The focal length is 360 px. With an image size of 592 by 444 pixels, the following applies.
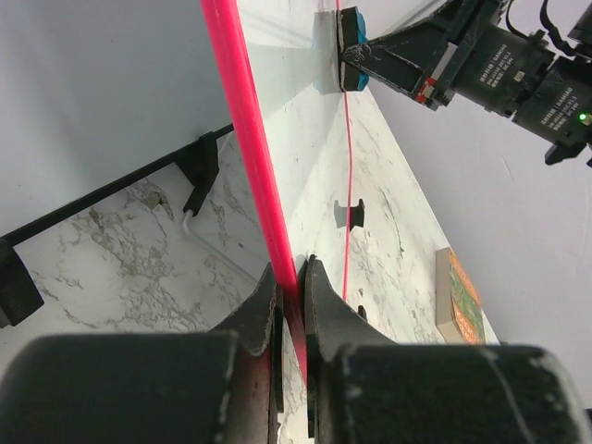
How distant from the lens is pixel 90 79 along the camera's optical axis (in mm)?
189

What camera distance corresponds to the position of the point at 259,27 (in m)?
0.096

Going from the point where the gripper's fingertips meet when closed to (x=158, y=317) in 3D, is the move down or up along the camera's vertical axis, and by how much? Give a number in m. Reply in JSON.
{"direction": "down", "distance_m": 0.034}

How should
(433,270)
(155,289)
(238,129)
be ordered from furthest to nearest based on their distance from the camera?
(433,270) → (155,289) → (238,129)

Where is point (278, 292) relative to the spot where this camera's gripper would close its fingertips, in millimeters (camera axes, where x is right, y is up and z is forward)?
(-5, -3, -35)

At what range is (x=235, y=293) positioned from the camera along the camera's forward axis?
253 millimetres

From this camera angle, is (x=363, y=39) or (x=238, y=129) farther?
(x=363, y=39)

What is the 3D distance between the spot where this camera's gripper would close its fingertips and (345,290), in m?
0.215

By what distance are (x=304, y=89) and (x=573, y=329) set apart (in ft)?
2.826

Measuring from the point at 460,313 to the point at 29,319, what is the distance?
0.546 m

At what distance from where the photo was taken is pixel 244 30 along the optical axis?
0.082 metres

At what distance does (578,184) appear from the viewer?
0.693 m

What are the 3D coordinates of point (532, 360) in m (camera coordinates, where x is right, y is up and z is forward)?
(0.022, -0.013, 0.035)

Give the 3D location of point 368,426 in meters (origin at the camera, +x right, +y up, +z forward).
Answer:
(0.007, -0.022, 0.039)

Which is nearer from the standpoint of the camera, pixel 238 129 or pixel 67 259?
pixel 238 129

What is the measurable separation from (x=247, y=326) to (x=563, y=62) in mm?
313

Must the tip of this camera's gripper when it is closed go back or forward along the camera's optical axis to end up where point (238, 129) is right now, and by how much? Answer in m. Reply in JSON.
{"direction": "back", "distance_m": 0.061}

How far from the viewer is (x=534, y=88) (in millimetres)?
275

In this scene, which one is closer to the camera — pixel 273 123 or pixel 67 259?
pixel 273 123

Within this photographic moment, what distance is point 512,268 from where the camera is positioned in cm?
77.6

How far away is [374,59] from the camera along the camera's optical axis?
33.3 centimetres

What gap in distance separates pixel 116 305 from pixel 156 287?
2.6 cm

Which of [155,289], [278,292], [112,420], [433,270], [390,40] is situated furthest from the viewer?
[433,270]

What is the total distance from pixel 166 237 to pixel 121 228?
0.093ft

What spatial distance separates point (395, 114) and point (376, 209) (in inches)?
15.51

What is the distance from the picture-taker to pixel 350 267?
0.395 metres

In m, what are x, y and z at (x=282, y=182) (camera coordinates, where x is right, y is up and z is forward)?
(-0.006, 0.013, 0.114)
